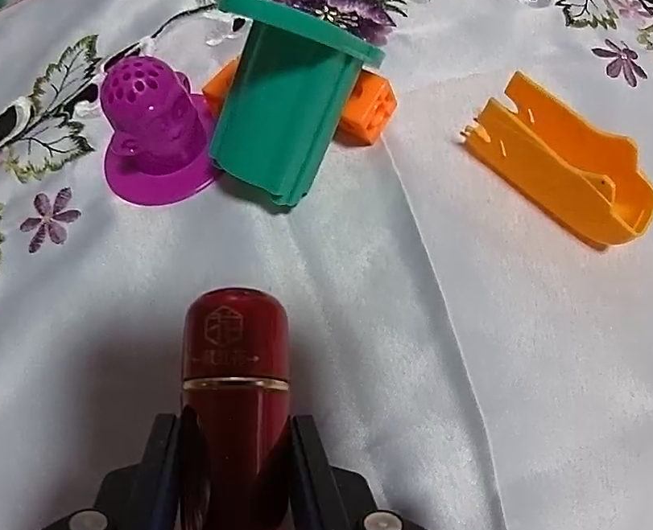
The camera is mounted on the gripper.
Operator: At which pixel can you see the green cup, and how far away, in mm? Don't guess: give "NOT_FOUND" if it isn't shown.
Robot: (283, 100), 146mm
Operator: The floral tablecloth at (437, 342) from pixel (547, 456), distance in mm? Tell me briefly. Don't guess: give "NOT_FOUND" if it isn't shown.
Robot: About 48mm apart.
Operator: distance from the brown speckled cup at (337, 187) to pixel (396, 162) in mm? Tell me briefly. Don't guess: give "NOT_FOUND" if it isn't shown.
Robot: NOT_FOUND
Operator: How far away does the dark red capsule-shaped bottle sit from the point where this was shot in mm? Tell me briefly. Don't guess: give "NOT_FOUND" if it isn't shown.
Robot: Roughly 106mm from the viewpoint.
Operator: Give the pixel coordinates of a purple strainer. Don't guess: give "NOT_FOUND" if it isn't shown.
Robot: (154, 135)
